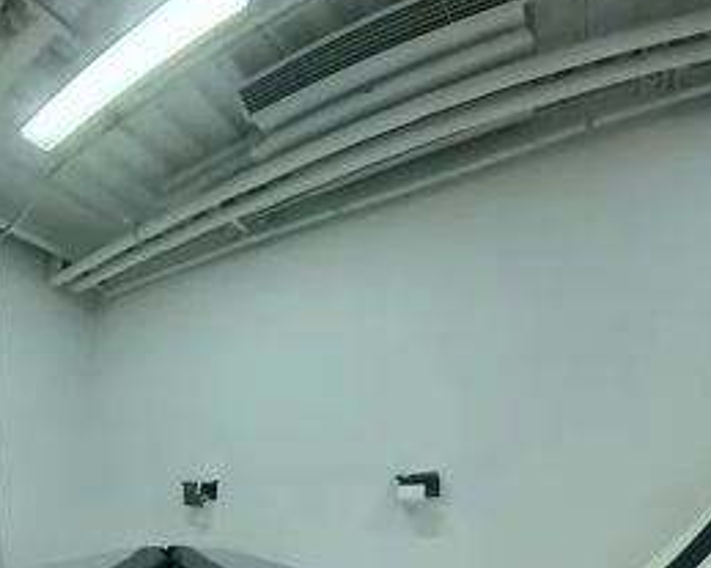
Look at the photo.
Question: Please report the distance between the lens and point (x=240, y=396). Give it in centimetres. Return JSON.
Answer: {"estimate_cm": 250}

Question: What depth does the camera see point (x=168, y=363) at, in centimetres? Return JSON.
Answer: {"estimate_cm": 278}

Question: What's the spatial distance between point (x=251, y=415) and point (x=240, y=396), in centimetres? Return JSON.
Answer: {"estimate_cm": 16}

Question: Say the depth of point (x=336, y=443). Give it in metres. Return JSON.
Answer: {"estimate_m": 2.21}

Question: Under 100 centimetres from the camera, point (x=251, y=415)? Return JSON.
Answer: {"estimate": false}

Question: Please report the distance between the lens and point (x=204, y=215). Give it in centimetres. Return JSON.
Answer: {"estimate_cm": 260}

